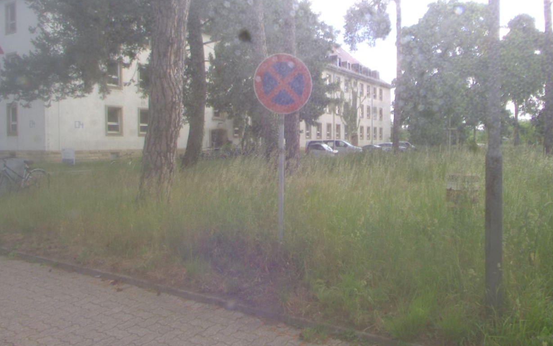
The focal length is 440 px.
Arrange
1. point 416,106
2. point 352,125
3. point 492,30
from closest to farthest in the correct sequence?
point 492,30, point 416,106, point 352,125

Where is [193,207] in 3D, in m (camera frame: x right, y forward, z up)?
(-0.97, 5.27, -0.39)

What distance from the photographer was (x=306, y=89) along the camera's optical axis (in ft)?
14.5

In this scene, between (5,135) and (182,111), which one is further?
(5,135)

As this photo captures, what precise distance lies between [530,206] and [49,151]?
31456 mm

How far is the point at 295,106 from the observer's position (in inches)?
174

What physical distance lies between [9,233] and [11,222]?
74 cm

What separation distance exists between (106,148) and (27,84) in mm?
16704

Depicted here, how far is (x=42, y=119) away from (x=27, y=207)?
25356 millimetres

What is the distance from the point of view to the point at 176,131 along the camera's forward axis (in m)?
7.19

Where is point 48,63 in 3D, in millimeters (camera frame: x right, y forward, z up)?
(-8345, 16413, 3867)

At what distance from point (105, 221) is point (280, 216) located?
2590 mm

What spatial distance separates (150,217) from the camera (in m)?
5.62

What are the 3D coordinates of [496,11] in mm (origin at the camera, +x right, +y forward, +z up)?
(1481, 2864, 1045)

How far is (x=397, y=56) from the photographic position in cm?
3147

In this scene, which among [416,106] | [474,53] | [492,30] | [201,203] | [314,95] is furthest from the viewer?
[474,53]

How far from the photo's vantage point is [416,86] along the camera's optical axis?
152 feet

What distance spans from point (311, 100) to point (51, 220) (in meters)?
4.48

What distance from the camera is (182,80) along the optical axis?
731cm

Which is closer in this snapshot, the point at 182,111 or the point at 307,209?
the point at 307,209

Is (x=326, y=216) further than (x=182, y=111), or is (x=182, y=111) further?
(x=182, y=111)

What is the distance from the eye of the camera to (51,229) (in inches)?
260

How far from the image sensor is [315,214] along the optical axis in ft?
16.5
